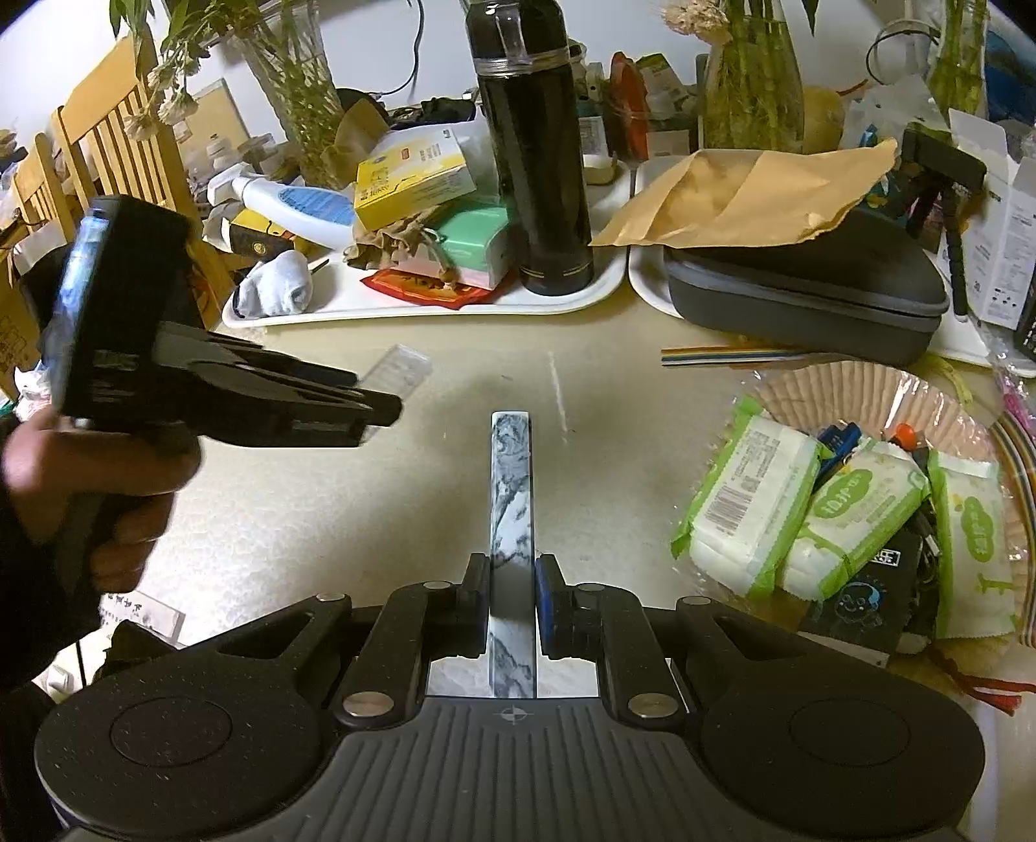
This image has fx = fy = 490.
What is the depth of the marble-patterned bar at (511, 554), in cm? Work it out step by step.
Real size ≈ 1.5 cm
Endpoints: (489, 555), (534, 554)
Size in pixels = sqrt((534 - 489)^2 + (555 - 554)^2) = 45 px
Distance = focal length * real size / size in pixels = 490 * 1.5 / 45 = 16.3 cm
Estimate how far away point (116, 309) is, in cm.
11.3
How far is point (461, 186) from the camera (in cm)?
35.0
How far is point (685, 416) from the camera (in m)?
0.302
